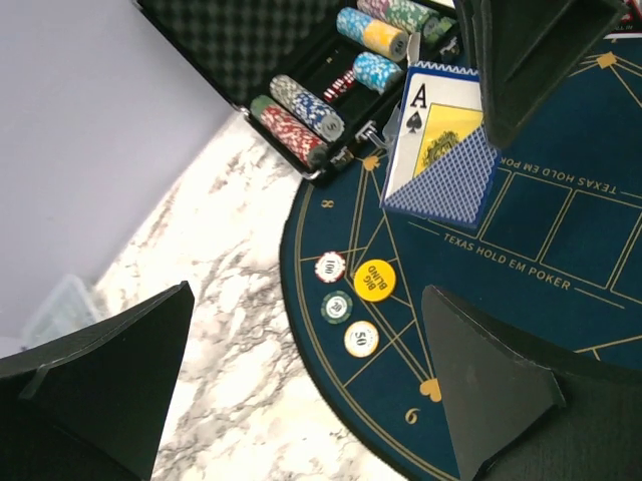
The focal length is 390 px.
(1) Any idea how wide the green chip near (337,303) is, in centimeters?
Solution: 4.0 cm.
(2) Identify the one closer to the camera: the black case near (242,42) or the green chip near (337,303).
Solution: The green chip.
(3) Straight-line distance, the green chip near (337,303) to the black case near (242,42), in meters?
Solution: 0.416 m.
